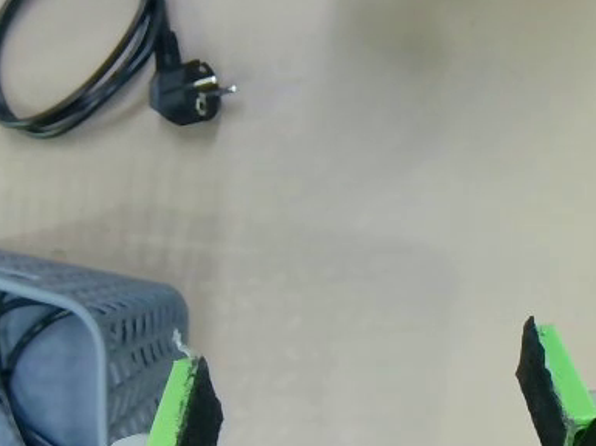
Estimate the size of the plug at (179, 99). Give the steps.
Physical span ≈ 4.0 cm
Edge pixels: (165, 119), (207, 65)
Span in the image = √((207 − 165)² + (119 − 65)²) = 68 px
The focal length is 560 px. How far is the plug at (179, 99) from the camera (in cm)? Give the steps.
Distance = focal length × physical span / span in the image = 560 × 4.0 / 68 = 32.9 cm
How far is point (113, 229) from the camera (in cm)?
34.0
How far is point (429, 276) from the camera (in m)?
0.33
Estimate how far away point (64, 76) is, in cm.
34.0
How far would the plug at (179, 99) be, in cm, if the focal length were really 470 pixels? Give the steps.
Distance = focal length × physical span / span in the image = 470 × 4.0 / 68 = 27.6 cm
